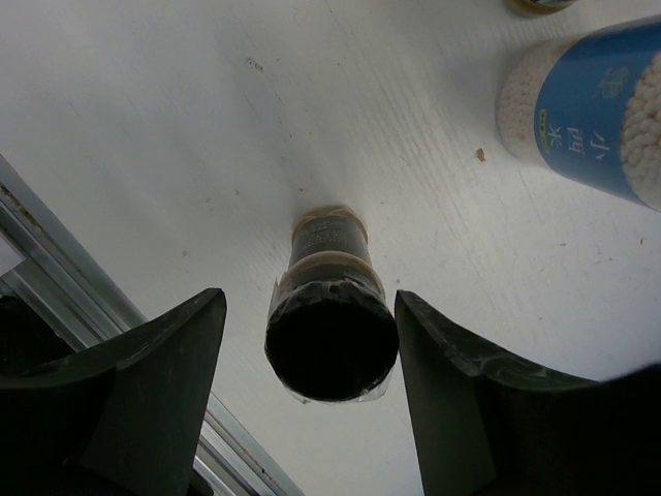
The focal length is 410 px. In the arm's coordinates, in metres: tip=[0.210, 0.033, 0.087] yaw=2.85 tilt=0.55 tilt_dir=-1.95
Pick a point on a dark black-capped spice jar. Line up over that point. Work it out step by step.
Dark black-capped spice jar: at (331, 320)
Spot straight below the gripper: (308, 297)
Error right in the image ≈ 0.007 m
Error up in the image ≈ 0.006 m (as if seen from straight overhead; perspective puts the point's pixel below the landing spot)
Image right, in the arm's axes = (cos(yaw), sin(yaw)) = (cos(2.85), sin(2.85)) = (-0.958, 0.287)
Image up, in the arm's axes = (-sin(yaw), cos(yaw)) = (-0.287, -0.958)
Move = error right × image right + error up × image up = 0.007 × (-0.958, 0.287) + 0.006 × (-0.287, -0.958) = (-0.008, -0.004) m
New position = tip + move = (0.210, 0.033) + (-0.008, -0.004) = (0.202, 0.029) m
Distance to move = √((-0.008)² + (-0.004)²) = 0.009 m
Lined up before the move (within 0.02 m)? 0.009 < 0.02, so yes
